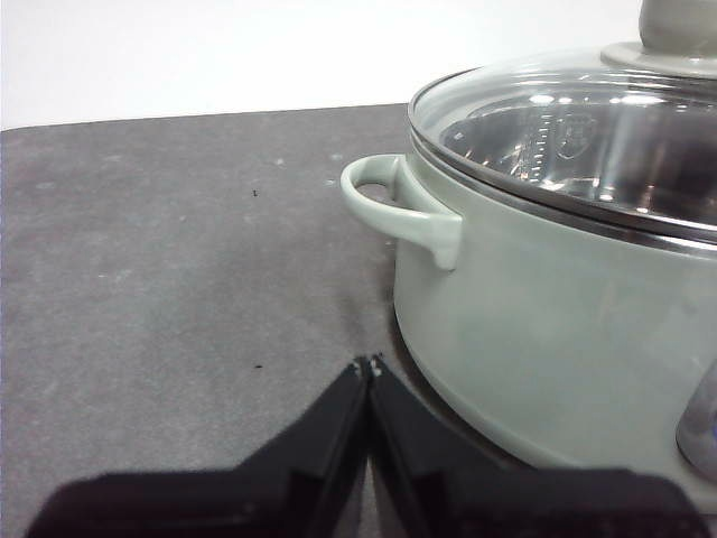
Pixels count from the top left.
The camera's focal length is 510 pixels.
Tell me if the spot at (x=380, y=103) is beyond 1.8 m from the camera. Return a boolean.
False

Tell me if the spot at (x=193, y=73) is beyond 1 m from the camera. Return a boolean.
False

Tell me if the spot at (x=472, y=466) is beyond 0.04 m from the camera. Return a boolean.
True

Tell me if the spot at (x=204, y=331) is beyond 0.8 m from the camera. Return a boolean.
False

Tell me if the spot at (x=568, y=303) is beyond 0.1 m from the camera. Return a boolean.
True

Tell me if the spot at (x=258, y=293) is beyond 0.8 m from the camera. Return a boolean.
False

